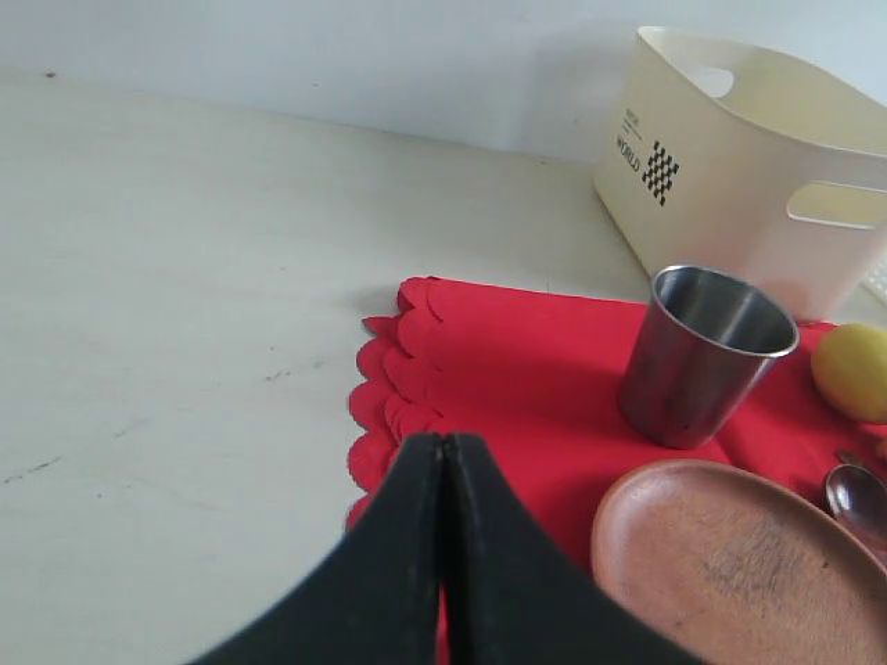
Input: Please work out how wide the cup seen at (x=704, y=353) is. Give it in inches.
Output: 2.6 inches
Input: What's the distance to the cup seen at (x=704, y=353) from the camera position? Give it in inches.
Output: 13.0 inches
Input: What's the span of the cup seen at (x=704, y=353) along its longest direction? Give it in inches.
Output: 3.8 inches
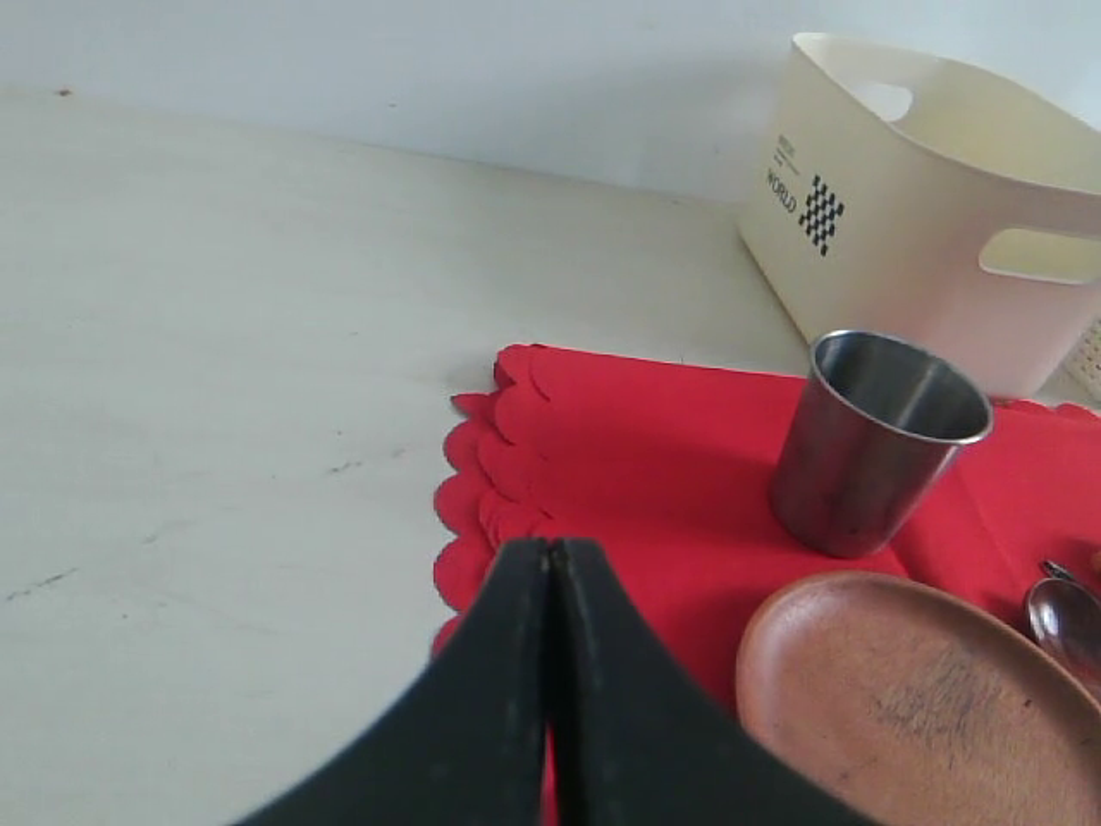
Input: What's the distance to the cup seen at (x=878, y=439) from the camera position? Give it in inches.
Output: 12.9 inches
